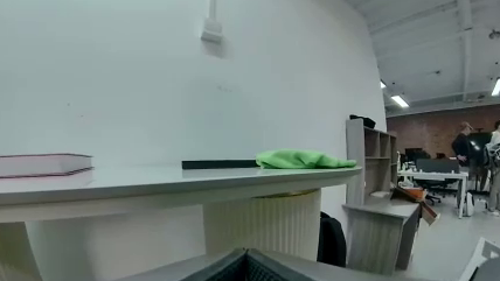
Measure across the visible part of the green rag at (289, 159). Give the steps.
True span ~ 14.0 cm
Edge pixels: (256, 159), (339, 159)
Span in the image = 339 - 256 = 83 px
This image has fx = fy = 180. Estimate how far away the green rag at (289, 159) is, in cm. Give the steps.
Depth = focal length * true span / span in the image = 180 * 14.0 / 83 = 30.4 cm
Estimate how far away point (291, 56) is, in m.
0.848
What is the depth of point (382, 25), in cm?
153.0
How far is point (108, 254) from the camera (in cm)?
48.7
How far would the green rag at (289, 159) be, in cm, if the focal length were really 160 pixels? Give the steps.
Depth = focal length * true span / span in the image = 160 * 14.0 / 83 = 27.0 cm
